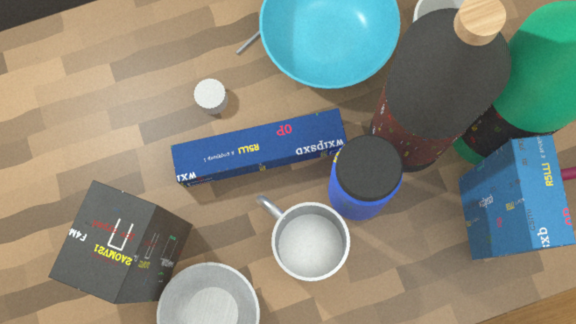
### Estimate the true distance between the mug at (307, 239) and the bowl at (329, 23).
0.261m

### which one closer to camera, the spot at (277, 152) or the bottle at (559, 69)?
The bottle at (559, 69)

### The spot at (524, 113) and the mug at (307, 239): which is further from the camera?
The mug at (307, 239)

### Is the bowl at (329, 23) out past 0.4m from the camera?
Yes

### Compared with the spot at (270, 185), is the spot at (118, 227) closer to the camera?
Yes

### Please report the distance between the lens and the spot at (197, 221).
0.675m

